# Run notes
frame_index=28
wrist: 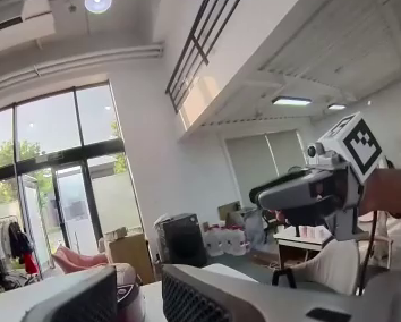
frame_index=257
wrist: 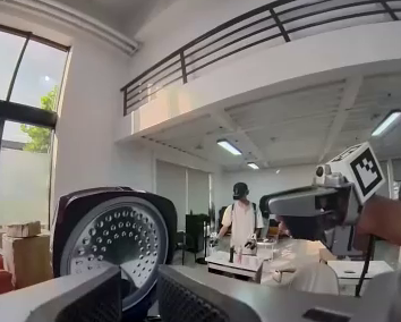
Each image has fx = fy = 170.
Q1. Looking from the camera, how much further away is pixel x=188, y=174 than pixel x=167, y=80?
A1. 2.65 m

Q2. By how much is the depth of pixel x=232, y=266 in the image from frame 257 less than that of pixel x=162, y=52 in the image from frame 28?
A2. 2.34 m

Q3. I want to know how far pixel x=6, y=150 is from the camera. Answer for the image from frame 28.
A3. 2.29 m

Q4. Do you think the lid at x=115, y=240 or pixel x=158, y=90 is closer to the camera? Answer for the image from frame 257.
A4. The lid at x=115, y=240

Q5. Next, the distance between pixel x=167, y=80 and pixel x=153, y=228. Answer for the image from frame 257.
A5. 3.13 m

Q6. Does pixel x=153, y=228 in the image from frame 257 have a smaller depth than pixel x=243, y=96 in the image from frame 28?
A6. Yes

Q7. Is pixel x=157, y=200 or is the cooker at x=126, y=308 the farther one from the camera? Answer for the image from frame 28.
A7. Pixel x=157, y=200

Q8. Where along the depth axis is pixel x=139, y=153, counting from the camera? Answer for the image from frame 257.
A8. 3.76 m

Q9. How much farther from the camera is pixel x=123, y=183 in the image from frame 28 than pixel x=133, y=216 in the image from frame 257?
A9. 3.11 m

